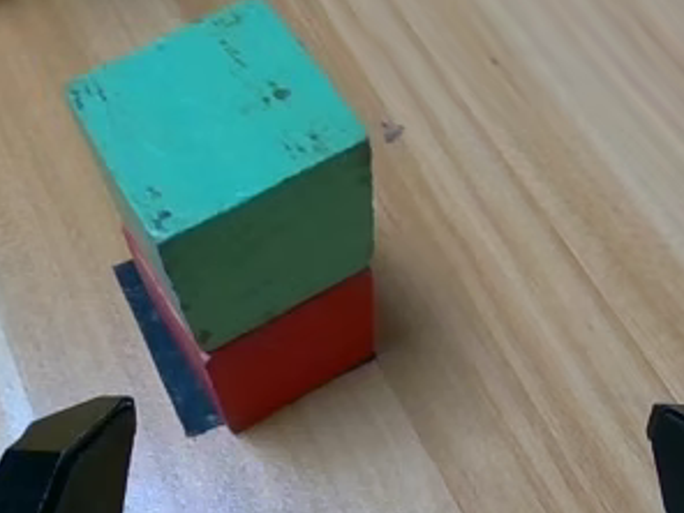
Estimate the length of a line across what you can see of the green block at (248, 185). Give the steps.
Real size ≈ 5.3 cm
Edge pixels: (173, 34), (305, 298)
Size in the image = √((305 − 173)² + (298 − 34)²) = 295 px
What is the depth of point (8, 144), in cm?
25.5
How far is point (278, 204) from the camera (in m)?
0.152
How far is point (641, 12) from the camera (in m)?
0.261
